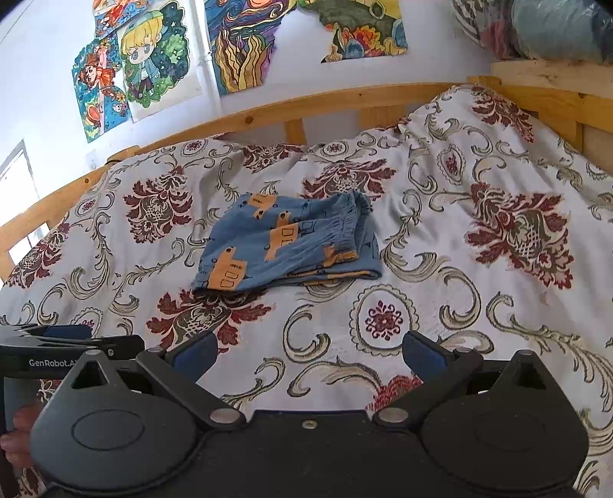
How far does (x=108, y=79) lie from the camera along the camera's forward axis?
0.625 metres

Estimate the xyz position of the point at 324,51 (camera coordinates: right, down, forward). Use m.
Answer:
(0.037, -0.559, 0.603)

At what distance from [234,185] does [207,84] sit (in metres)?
0.374

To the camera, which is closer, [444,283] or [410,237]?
[444,283]

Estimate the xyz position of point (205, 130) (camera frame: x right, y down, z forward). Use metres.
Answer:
(-0.278, -0.356, 0.672)

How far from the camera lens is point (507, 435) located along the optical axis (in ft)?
0.137

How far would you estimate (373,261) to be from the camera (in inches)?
12.10

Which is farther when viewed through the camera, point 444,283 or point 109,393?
point 444,283

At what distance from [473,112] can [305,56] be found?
456 millimetres

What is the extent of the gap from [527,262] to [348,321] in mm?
202

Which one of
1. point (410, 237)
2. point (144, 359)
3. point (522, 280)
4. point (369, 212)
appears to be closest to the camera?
point (144, 359)

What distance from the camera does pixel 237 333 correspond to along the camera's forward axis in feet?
0.912

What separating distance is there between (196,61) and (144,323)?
0.725 m

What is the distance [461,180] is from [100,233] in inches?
23.88

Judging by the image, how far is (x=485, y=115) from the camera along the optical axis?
404mm

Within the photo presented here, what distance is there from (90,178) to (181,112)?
32.7 centimetres

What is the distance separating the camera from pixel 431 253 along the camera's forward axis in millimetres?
303

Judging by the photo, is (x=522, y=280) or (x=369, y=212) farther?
(x=369, y=212)

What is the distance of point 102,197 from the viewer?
18.38 inches

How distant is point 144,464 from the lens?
36mm

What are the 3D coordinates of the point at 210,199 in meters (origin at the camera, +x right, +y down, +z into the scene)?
(-0.195, -0.127, 0.531)

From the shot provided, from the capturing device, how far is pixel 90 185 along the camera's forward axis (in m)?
0.599

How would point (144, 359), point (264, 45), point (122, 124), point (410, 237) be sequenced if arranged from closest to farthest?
point (144, 359) → point (410, 237) → point (264, 45) → point (122, 124)
